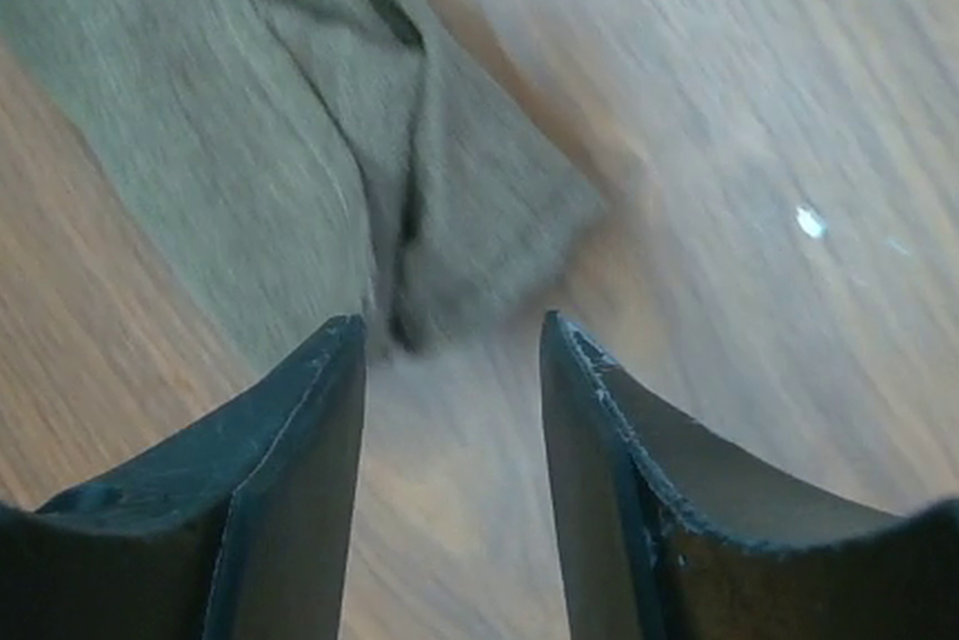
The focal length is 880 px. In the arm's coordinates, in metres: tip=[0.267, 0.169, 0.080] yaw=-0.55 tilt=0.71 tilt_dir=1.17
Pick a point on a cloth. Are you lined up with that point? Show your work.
Cloth: pixel (314, 154)
Going straight down, the gripper lands at: (484, 259)
Error right in the picture ≈ -0.041 m
Error up in the picture ≈ 0.024 m
Picture right, in the arm's axes = (cos(yaw), sin(yaw)) = (cos(-0.55), sin(-0.55)) = (0.853, -0.523)
Picture up, in the arm's axes = (-sin(yaw), cos(yaw)) = (0.523, 0.853)
Move = error right × picture right + error up × picture up = -0.041 × (0.853, -0.523) + 0.024 × (0.523, 0.853) = (-0.022, 0.042) m
New position = tip + move = (0.267, 0.169) + (-0.022, 0.042) = (0.245, 0.211) m
Length of the move = √((-0.022)² + 0.042²) = 0.047 m
Lined up (within 0.02 m)? 0.047 ≥ 0.02, so no
